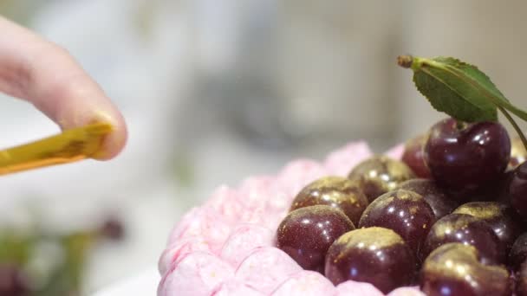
required jaw opening for the glossy dark cherry at (466,153) (mm): 23
estimated width of the green cherry leaf at (453,87) (mm): 14
the green cherry leaf at (453,87) depth estimate (mm): 288
the glossy dark cherry at (466,153) camera range (mm): 293
